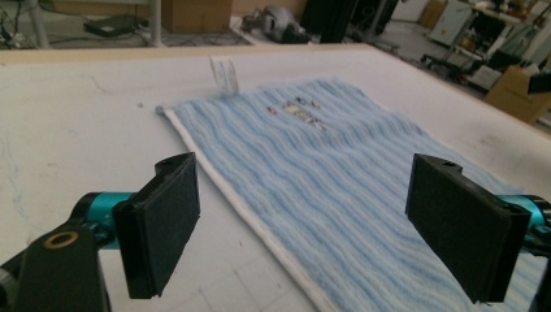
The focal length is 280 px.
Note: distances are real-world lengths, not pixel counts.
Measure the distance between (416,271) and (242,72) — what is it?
28.2 centimetres

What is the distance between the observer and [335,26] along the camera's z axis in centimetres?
142.5

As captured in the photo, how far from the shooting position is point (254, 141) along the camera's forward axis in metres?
0.25

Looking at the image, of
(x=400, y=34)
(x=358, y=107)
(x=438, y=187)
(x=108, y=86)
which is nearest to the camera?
(x=438, y=187)

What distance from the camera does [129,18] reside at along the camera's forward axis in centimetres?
201.2

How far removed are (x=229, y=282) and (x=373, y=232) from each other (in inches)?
4.21

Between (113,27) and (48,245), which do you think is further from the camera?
(113,27)

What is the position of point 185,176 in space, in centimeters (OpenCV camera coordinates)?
(-2.9, 0.6, 9.0)

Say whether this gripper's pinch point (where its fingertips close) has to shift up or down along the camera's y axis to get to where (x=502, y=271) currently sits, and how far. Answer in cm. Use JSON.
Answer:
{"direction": "down", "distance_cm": 1.8}

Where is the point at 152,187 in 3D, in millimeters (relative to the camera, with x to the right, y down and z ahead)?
(-32, 8, 74)

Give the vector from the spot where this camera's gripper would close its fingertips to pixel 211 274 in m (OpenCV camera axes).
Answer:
(-0.043, 0.054, 0.033)

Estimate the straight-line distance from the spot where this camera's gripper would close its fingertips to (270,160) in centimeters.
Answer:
11.9

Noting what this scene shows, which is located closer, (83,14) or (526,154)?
(526,154)

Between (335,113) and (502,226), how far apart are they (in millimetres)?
273

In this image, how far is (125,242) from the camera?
0.07 meters

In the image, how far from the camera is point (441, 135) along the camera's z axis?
0.35 meters

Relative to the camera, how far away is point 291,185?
0.21 m

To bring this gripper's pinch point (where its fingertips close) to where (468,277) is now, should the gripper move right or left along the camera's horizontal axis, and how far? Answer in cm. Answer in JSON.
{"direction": "right", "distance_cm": 3.9}

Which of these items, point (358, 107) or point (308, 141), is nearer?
point (308, 141)

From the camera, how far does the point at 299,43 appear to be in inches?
93.85

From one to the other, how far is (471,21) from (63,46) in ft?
12.78

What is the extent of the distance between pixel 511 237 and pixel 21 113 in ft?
0.93

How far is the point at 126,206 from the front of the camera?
6.5 centimetres

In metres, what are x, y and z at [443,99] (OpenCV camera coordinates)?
(0.279, -0.094, 0.465)

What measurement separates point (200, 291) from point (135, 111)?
167 mm

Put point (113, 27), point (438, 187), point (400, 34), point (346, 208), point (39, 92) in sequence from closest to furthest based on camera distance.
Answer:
point (438, 187)
point (346, 208)
point (39, 92)
point (113, 27)
point (400, 34)

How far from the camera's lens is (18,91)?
22.4 centimetres
